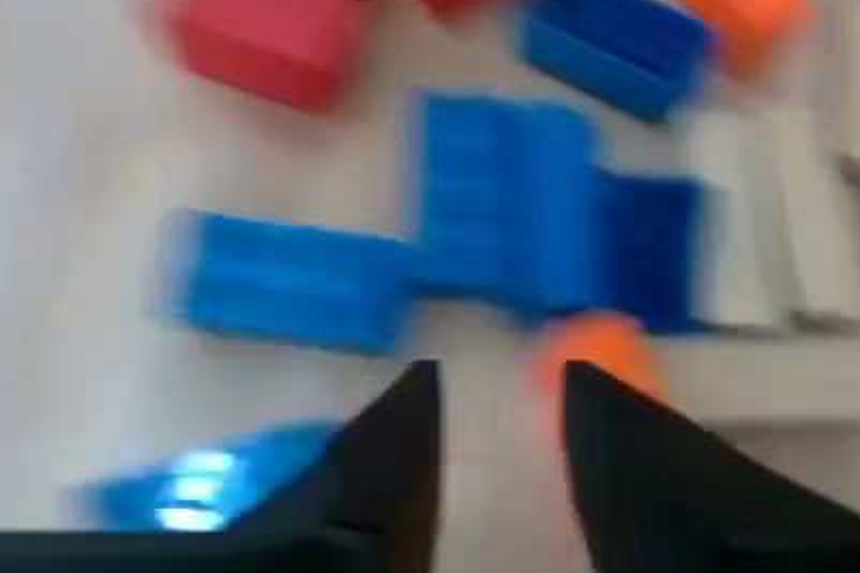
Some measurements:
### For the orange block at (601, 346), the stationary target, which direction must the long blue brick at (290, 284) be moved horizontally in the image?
right

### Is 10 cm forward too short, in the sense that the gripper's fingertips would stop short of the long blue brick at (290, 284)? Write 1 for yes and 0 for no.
0

